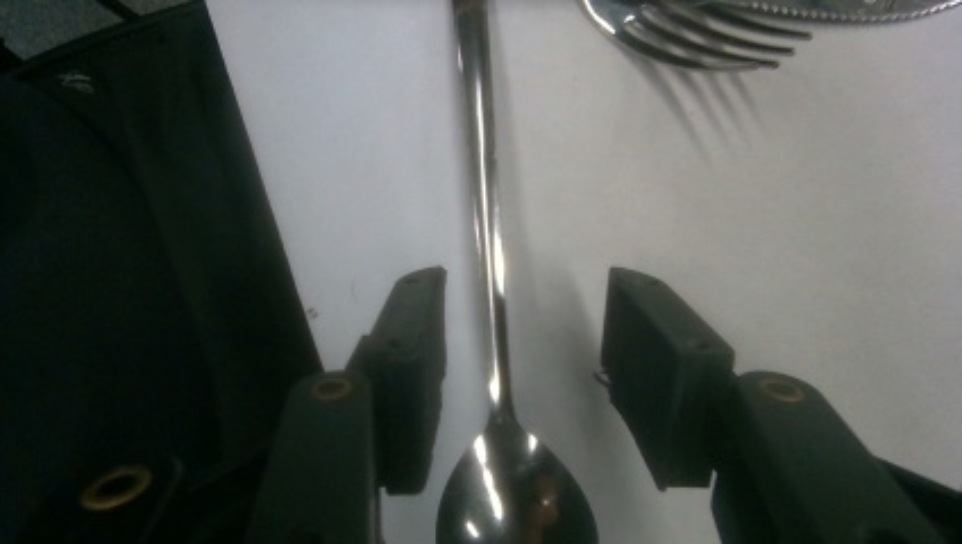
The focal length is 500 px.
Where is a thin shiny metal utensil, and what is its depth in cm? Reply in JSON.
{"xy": [670, 28], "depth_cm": 13.2}
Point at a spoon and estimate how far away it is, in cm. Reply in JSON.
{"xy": [511, 499], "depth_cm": 8.8}
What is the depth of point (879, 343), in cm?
11.9
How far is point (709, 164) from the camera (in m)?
0.128
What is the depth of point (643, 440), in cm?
8.0
